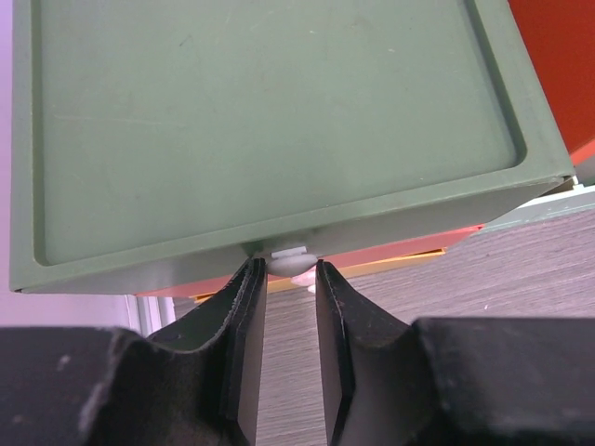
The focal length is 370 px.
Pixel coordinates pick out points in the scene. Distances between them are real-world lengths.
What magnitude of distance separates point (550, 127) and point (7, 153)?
352 millimetres

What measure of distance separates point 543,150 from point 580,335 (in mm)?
93

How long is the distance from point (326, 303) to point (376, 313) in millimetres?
17

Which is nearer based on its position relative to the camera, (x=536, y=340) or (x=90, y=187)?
(x=536, y=340)

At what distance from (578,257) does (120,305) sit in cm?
41.4

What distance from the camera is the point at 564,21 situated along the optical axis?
176 mm

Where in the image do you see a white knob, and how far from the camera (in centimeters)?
(288, 260), 14.2 centimeters

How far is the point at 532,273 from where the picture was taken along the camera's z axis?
0.994ft

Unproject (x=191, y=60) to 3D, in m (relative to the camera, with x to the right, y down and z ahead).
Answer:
(-0.040, -0.061, 0.135)

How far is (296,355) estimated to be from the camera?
12.46 inches

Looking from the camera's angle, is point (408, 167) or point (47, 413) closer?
point (47, 413)

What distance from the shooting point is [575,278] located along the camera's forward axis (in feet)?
0.975

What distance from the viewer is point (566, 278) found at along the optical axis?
0.978 feet

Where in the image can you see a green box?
(259,129)

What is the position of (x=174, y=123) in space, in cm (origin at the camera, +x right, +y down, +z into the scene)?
(-4.5, -3.7, 13.1)

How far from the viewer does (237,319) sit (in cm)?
8.6

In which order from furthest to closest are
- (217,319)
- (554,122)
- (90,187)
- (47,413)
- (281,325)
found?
(281,325) → (90,187) → (554,122) → (217,319) → (47,413)

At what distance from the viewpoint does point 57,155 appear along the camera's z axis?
0.443 feet

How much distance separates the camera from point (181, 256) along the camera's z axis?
121 millimetres
